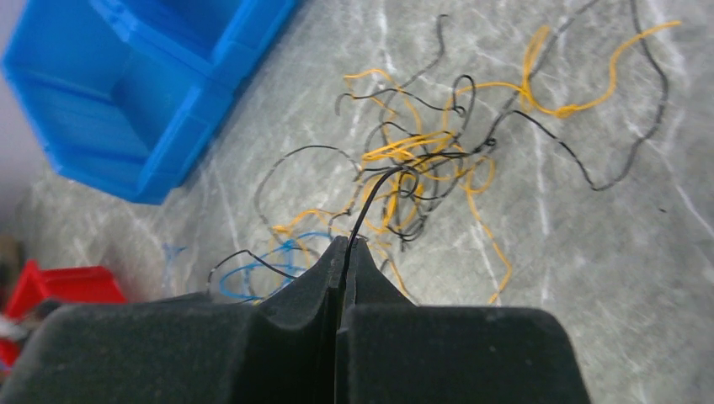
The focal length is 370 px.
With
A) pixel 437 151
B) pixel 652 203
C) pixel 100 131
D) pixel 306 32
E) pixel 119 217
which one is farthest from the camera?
pixel 119 217

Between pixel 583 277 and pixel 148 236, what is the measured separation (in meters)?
0.453

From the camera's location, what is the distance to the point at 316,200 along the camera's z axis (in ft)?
1.100

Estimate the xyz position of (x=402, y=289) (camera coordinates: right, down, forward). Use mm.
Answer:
(31, 71, 291)

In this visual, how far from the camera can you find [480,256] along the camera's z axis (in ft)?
0.875

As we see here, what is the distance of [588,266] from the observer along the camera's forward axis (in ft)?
0.774

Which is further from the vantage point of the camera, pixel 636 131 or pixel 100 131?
pixel 100 131

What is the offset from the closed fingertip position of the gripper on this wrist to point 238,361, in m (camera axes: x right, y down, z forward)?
(-0.005, -0.005, -0.118)

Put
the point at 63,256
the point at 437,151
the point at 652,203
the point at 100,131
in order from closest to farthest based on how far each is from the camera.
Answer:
the point at 652,203 → the point at 437,151 → the point at 100,131 → the point at 63,256

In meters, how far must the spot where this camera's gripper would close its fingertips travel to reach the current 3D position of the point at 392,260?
0.153

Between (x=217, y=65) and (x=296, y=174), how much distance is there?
0.122 m

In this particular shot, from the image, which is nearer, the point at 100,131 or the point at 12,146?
the point at 100,131

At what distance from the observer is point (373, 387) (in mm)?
29

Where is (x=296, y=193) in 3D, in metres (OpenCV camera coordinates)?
(-0.063, -0.007, 0.346)

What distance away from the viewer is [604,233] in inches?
9.20

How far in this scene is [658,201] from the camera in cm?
22.3

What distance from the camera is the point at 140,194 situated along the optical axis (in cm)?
36.8

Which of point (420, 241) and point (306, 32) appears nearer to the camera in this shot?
point (420, 241)

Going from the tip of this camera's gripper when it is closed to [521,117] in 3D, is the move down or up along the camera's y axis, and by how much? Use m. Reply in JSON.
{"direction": "up", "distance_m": 0.079}

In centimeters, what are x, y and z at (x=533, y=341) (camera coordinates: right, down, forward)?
(1.5, 1.2, 3.1)

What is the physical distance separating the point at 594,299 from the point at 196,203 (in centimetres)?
38.2

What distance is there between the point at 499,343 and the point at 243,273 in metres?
0.366

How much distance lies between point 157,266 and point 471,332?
47.4 cm

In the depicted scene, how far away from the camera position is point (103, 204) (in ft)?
1.604

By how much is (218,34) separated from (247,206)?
0.659 ft

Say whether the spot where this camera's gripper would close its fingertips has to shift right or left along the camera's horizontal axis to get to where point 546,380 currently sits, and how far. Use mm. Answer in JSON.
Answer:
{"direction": "right", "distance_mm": 20}

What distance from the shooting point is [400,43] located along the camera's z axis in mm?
311
